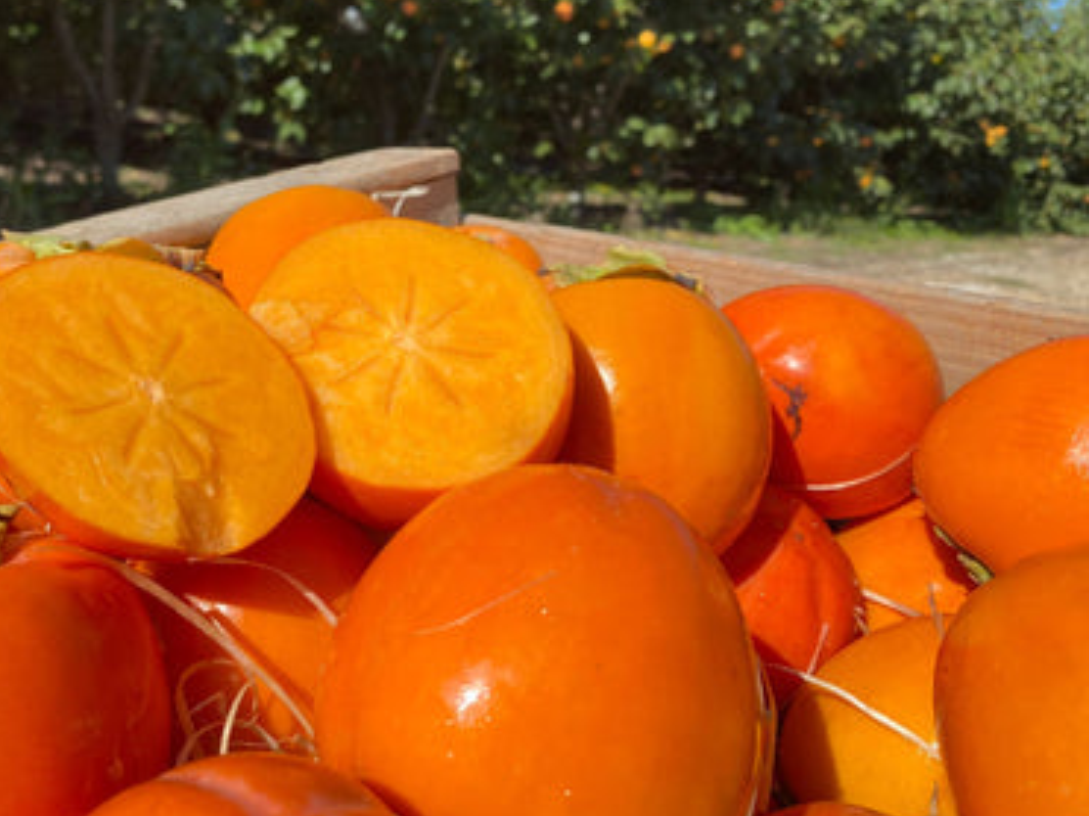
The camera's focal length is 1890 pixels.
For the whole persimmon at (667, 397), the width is 61 millimeters.
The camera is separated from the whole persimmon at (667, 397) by 394 millimeters.
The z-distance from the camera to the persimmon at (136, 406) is 350 millimeters.
